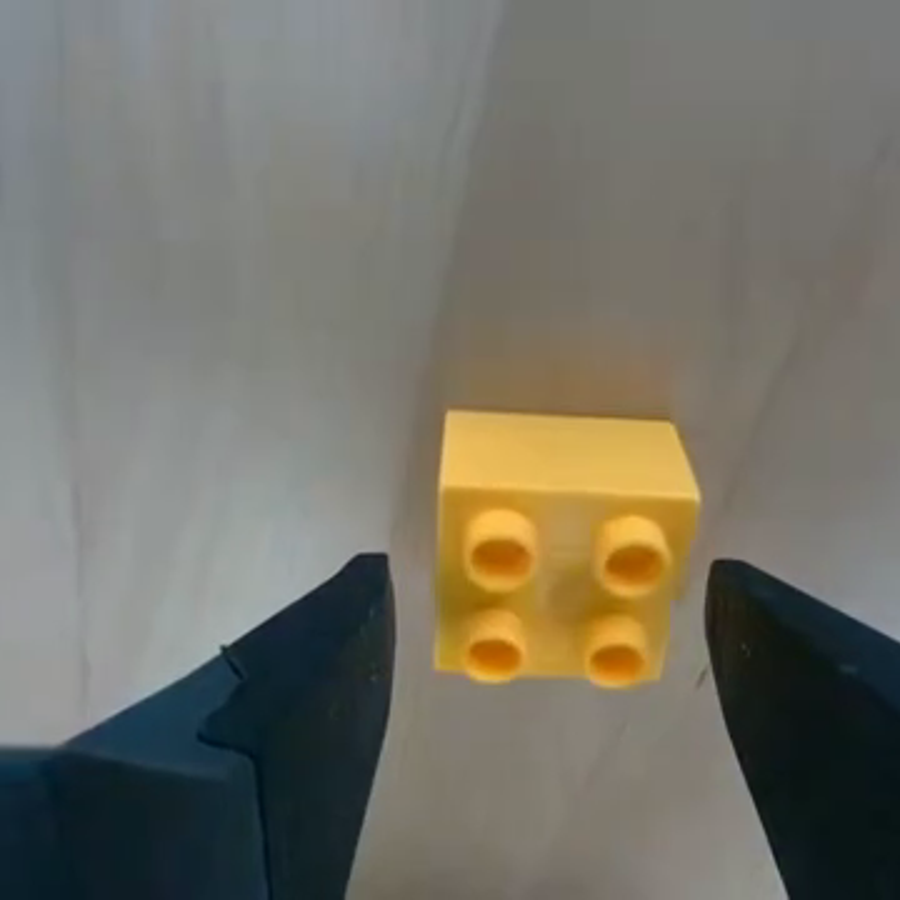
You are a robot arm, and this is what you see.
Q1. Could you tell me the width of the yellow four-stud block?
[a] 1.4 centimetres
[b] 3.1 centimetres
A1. b

